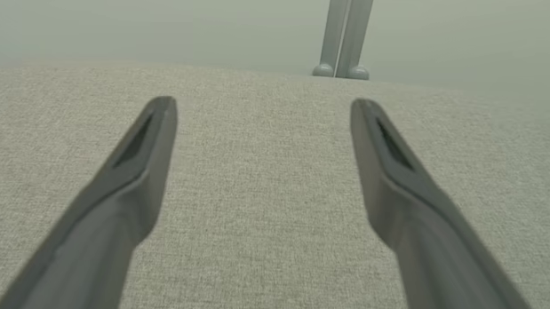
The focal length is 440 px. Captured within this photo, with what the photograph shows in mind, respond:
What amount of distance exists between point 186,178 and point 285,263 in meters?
0.094

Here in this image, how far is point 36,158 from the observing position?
1.031ft

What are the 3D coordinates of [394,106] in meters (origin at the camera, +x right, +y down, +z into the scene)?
(0.117, -0.047, 0.432)

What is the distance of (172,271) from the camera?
25.2cm

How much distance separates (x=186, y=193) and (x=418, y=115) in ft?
0.797

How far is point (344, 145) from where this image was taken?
1.196 feet

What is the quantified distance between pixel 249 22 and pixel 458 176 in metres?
0.519

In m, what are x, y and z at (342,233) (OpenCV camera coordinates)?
(0.042, 0.049, 0.286)

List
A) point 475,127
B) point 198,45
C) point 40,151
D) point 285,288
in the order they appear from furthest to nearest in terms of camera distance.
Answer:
point 198,45 → point 475,127 → point 40,151 → point 285,288

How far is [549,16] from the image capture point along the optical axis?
787 millimetres

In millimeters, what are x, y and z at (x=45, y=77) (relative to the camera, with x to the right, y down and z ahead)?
(-233, -77, 420)

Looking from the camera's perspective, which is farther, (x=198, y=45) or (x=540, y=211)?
(x=198, y=45)

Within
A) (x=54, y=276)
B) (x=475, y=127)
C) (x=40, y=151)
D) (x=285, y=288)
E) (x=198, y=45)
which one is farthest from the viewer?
(x=198, y=45)

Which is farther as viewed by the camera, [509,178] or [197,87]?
[197,87]

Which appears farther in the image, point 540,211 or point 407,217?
point 540,211

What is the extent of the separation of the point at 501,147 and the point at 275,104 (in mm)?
201

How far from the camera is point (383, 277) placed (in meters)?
0.265

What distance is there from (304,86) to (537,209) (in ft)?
0.757

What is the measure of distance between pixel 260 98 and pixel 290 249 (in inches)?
7.25

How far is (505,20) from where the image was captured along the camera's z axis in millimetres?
786

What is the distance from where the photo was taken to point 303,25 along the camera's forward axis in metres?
0.769

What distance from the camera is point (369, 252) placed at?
27.8 centimetres

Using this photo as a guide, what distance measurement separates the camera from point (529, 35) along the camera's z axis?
2.651ft
